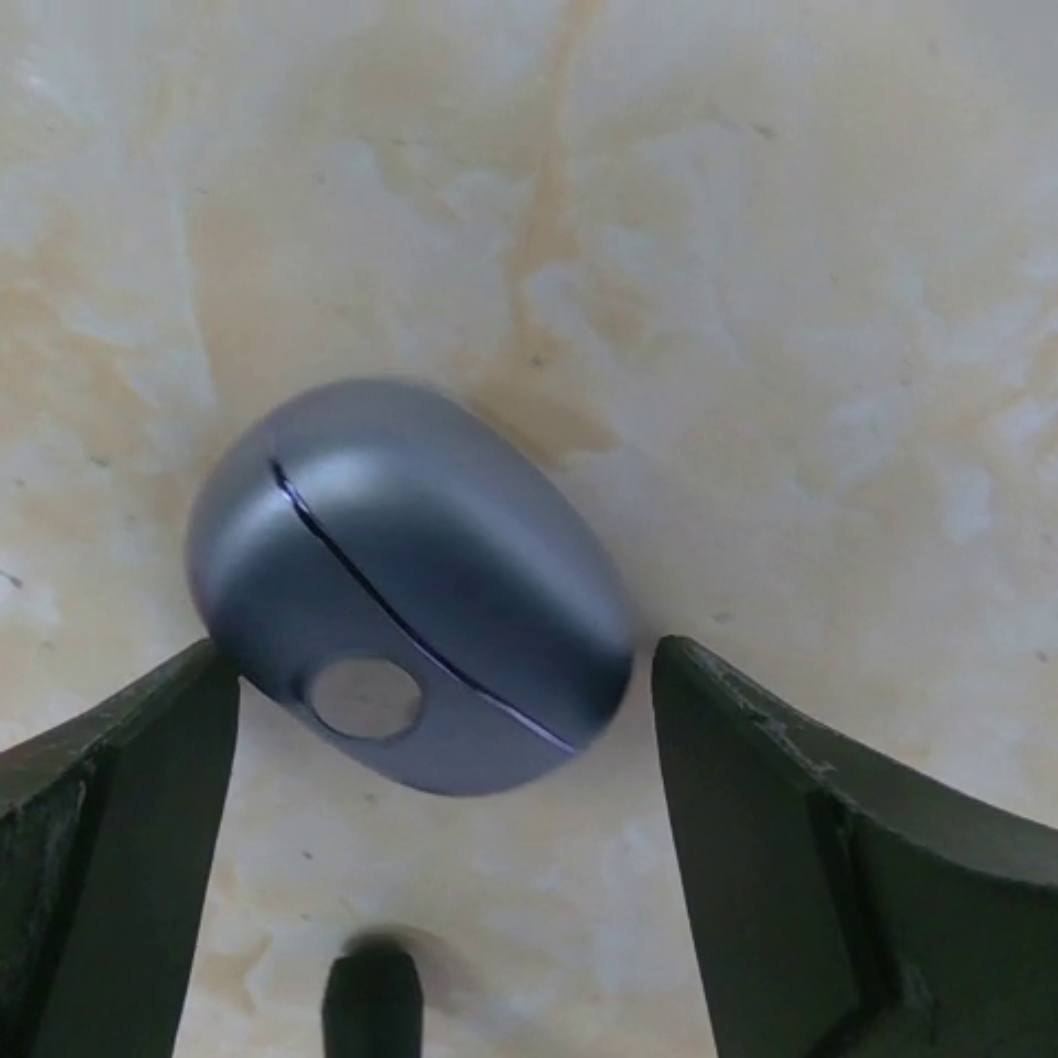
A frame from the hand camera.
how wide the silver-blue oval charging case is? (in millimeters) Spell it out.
Sixty-one millimetres

